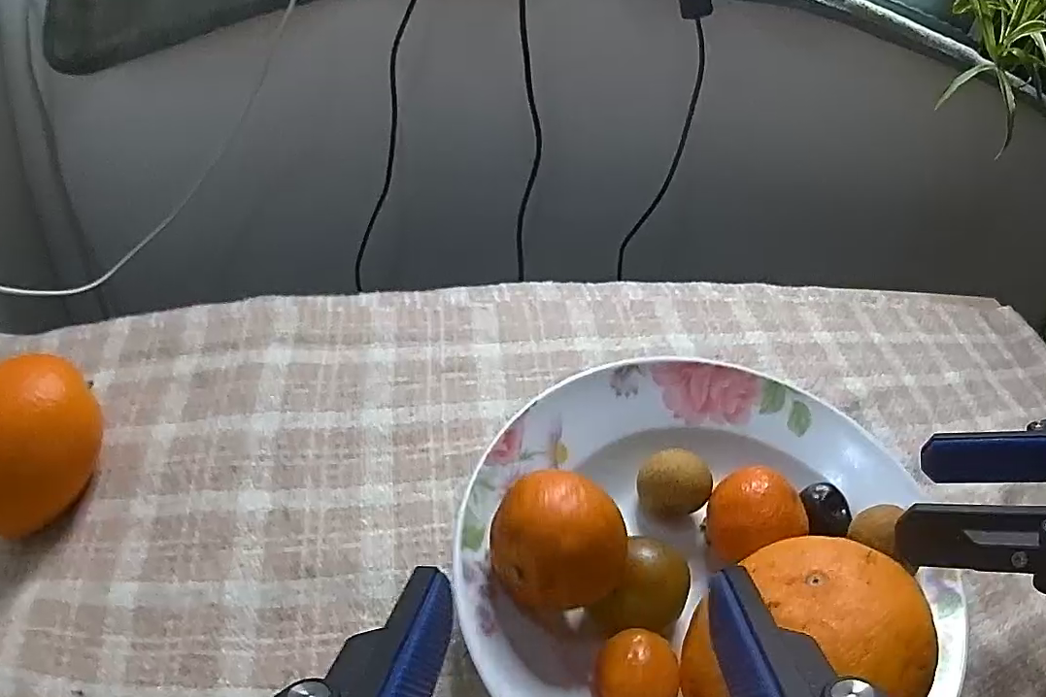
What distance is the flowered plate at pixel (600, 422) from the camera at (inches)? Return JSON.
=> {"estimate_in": 8.6}
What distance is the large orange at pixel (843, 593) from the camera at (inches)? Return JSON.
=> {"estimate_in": 5.3}
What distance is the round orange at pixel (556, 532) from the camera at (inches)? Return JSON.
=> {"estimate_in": 6.0}
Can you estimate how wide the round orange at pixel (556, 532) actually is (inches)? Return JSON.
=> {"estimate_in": 1.5}
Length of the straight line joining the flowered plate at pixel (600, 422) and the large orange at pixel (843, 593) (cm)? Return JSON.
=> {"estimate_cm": 11.0}
